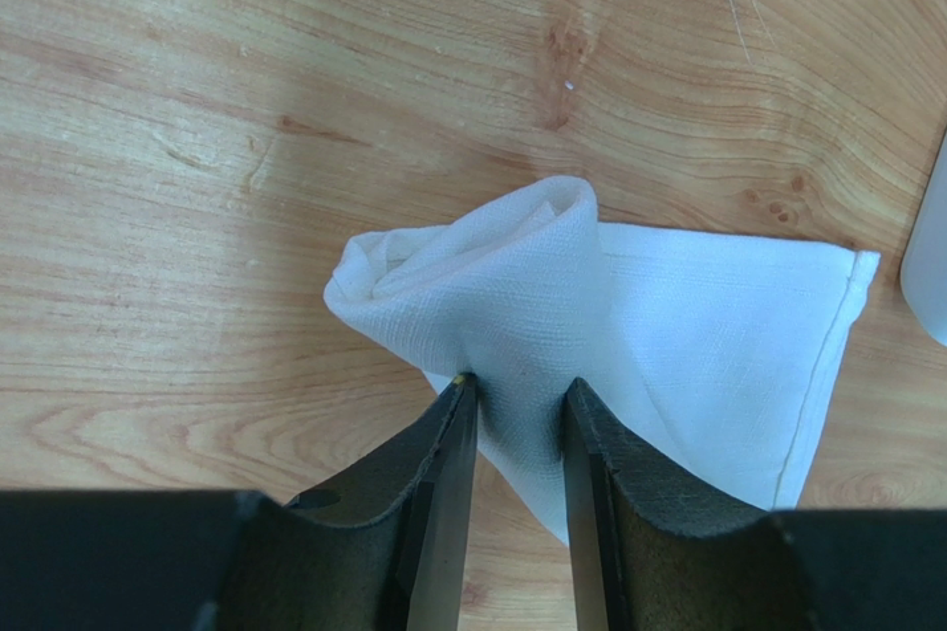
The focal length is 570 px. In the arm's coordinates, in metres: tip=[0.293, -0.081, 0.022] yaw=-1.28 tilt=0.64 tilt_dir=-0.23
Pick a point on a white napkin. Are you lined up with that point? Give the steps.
White napkin: at (528, 296)
Where the gripper would land if lowered vertically: (519, 388)
Gap right in the image ≈ 0.000 m
Gap up in the image ≈ 0.027 m
Image right, in the arm's axes = (cos(yaw), sin(yaw)) = (cos(-1.28), sin(-1.28)) = (0.287, -0.958)
Image up, in the arm's axes = (-sin(yaw), cos(yaw)) = (0.958, 0.287)
Move = gap right × image right + gap up × image up = 0.000 × (0.287, -0.958) + 0.027 × (0.958, 0.287) = (0.026, 0.008) m
New position = tip + move = (0.293, -0.081) + (0.026, 0.008) = (0.319, -0.073) m
Distance to move = √(0.026² + 0.008²) = 0.027 m
Lined up (within 0.02 m)? 0.027 ≥ 0.02, so no
